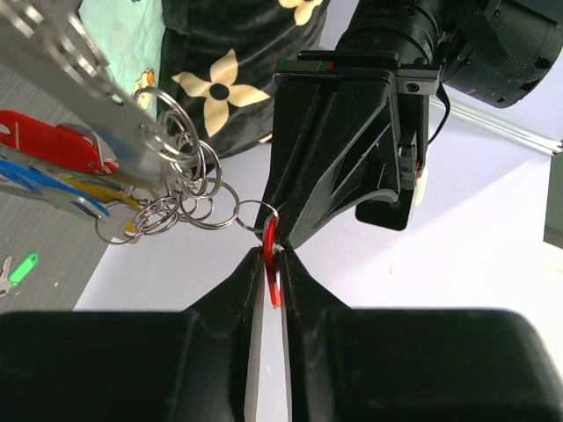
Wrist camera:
Who's closer to the camera, the spot at (500, 319) or the spot at (374, 285)?
Answer: spot at (500, 319)
Identify the one closer to the camera: the spot at (413, 78) or the spot at (471, 396).
Answer: spot at (471, 396)
Compare the depth of the spot at (257, 39) and the spot at (269, 258); which is closer to the camera?
Answer: spot at (269, 258)
